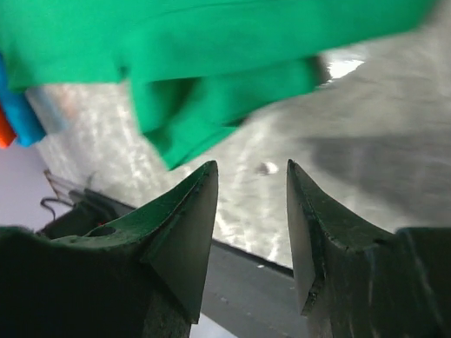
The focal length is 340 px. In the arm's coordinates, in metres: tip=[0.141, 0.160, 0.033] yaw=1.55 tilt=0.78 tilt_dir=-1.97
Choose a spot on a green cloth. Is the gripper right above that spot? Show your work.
Green cloth: pixel (210, 12)
Where the gripper would land: (283, 147)
Gap right in the image ≈ -0.034 m
Gap up in the image ≈ 0.058 m
Image right, in the arm's axes = (cos(yaw), sin(yaw)) = (cos(1.55), sin(1.55)) = (0.021, 1.000)
Image up, in the arm's axes = (-sin(yaw), cos(yaw)) = (-1.000, 0.021)
Move = gap right · image right + gap up · image up = -0.034 · (0.021, 1.000) + 0.058 · (-1.000, 0.021) = (-0.059, -0.033) m
Target = tip + move = (0.141, 0.160) + (-0.059, -0.033) = (0.082, 0.127) m
Length of the move = √((-0.059)² + (-0.033)²) = 0.068 m
Lined up (within 0.02 m)? 0.068 ≥ 0.02, so no
